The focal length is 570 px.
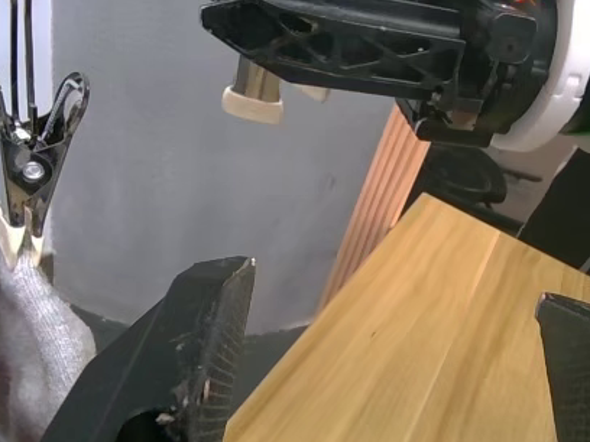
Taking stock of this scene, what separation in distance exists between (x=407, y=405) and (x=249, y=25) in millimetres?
239

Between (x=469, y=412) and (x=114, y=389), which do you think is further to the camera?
(x=469, y=412)

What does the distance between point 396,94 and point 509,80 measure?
0.030 meters

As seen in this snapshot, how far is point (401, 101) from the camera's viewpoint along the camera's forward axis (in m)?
0.165

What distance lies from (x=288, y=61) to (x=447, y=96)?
0.137 ft

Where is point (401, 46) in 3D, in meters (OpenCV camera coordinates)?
(0.026, -0.042, 0.139)

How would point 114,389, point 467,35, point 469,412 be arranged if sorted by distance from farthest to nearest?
point 469,412 > point 467,35 > point 114,389

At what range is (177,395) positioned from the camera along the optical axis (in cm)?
6.3

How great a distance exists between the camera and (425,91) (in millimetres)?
147

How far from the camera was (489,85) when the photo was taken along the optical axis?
14.6cm

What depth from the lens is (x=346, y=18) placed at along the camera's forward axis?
0.448 feet

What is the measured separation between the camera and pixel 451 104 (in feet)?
0.489

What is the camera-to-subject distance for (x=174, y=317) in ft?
0.249

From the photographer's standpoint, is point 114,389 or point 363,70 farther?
point 363,70

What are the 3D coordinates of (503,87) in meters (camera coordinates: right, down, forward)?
(0.055, -0.035, 0.147)

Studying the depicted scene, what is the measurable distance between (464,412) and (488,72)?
23.1 centimetres

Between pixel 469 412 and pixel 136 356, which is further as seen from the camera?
pixel 469 412

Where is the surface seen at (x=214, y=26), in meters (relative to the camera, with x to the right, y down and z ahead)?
(-0.019, -0.046, 0.142)

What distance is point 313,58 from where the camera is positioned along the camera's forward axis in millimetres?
145

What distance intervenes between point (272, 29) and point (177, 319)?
0.087 m

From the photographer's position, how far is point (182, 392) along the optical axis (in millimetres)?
64

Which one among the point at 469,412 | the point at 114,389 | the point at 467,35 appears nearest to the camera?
the point at 114,389
